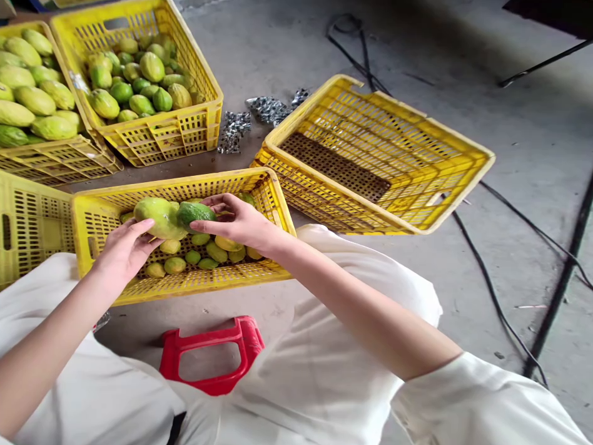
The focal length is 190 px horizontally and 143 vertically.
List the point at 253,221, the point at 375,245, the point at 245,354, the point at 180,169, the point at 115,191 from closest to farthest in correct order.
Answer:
the point at 253,221
the point at 115,191
the point at 245,354
the point at 180,169
the point at 375,245

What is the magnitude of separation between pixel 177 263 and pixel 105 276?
0.377 metres

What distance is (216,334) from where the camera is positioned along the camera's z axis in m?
0.523

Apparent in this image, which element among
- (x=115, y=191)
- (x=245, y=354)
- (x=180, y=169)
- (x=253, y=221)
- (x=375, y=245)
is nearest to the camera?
(x=253, y=221)

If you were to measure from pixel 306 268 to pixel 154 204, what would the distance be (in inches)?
8.31

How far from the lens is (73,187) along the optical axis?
469 millimetres

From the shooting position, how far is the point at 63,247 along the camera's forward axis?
0.377 m

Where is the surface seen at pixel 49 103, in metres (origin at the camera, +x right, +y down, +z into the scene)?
(-0.516, -0.362, 0.257)

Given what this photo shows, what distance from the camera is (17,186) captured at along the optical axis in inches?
9.98

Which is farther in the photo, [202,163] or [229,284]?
[202,163]

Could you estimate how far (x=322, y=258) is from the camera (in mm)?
228

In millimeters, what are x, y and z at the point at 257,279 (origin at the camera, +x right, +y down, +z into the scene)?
(-80, 168, 442)

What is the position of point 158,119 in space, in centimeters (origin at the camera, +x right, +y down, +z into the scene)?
(-32.4, -35.3, 40.5)

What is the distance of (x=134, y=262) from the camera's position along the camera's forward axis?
20.5 cm

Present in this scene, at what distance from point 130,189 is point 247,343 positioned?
2.013ft

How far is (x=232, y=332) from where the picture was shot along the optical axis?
54.5 centimetres

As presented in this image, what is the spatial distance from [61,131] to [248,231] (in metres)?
0.551

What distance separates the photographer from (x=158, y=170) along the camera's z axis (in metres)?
0.591

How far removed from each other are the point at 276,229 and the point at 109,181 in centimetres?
72.7

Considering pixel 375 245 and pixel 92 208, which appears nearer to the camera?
pixel 92 208

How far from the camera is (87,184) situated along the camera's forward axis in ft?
1.597

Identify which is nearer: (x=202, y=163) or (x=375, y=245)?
(x=202, y=163)

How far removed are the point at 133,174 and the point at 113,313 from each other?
67.1 centimetres
